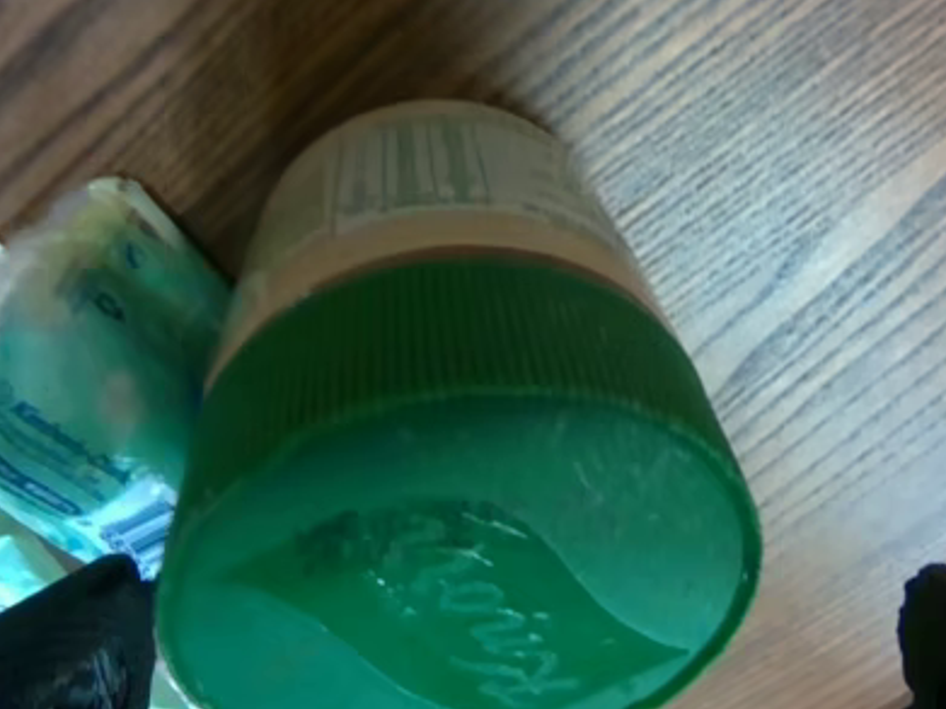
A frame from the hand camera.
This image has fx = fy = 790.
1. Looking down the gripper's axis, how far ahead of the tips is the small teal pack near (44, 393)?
About 1.4 centimetres, forward only.
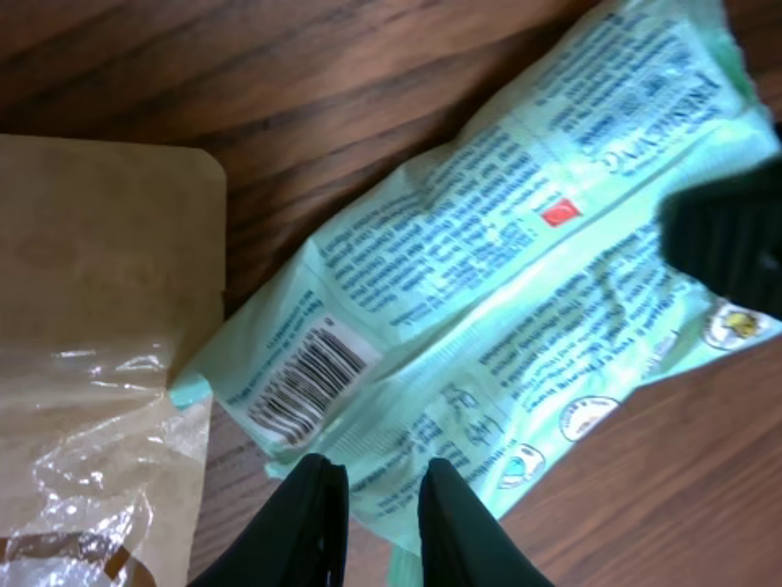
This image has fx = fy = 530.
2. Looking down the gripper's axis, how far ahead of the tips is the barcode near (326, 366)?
About 1.7 centimetres, forward only.
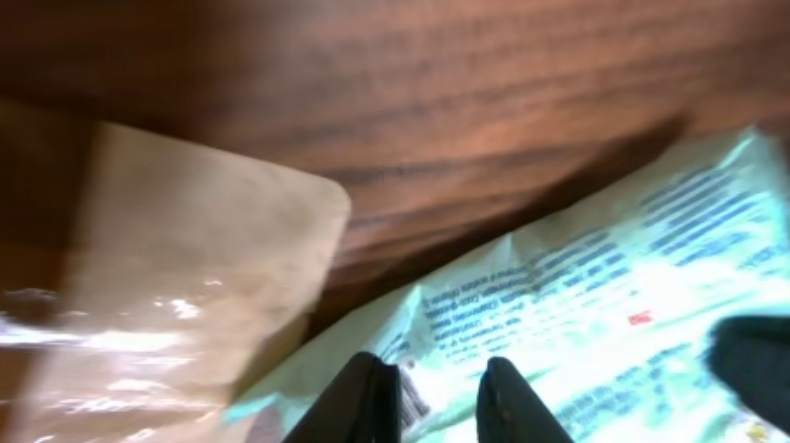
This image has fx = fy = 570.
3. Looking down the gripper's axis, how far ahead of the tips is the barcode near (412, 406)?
About 1.3 centimetres, forward only.
